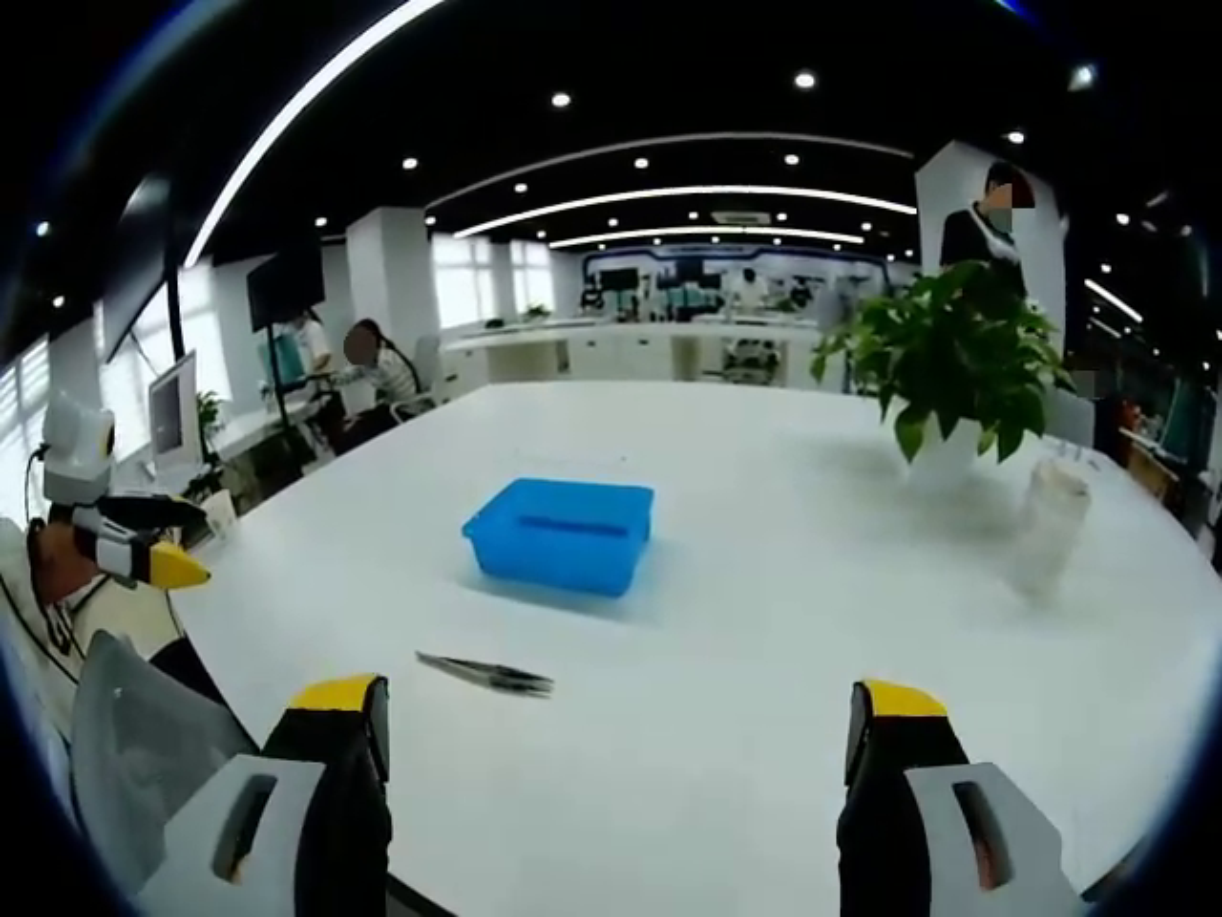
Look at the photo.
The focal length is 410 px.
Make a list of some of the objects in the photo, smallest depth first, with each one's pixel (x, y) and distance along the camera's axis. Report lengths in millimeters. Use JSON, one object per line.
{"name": "metal tweezers", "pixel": [501, 679], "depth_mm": 271}
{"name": "blue plastic box", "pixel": [571, 535], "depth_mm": 440}
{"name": "gray chair", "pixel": [426, 348], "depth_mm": 2110}
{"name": "black monitor", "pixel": [688, 270], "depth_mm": 4979}
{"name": "black monitor", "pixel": [617, 279], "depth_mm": 5121}

